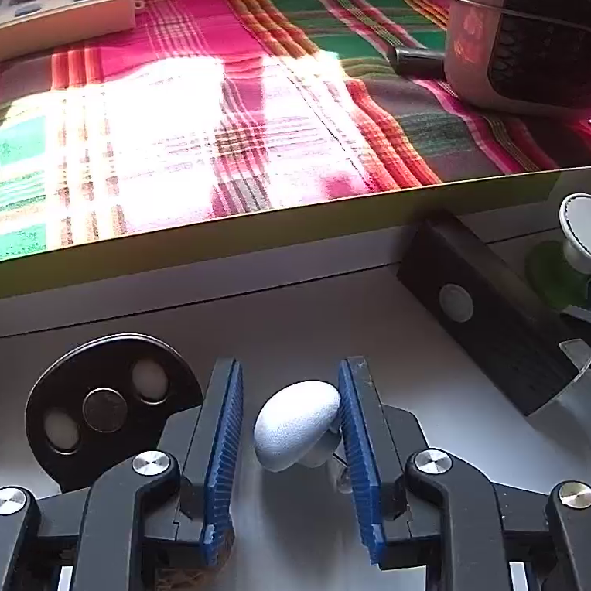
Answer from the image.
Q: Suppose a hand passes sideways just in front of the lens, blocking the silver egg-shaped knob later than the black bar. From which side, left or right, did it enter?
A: Right.
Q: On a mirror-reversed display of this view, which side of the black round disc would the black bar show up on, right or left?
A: Left.
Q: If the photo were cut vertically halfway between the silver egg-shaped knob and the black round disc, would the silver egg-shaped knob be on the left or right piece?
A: Right.
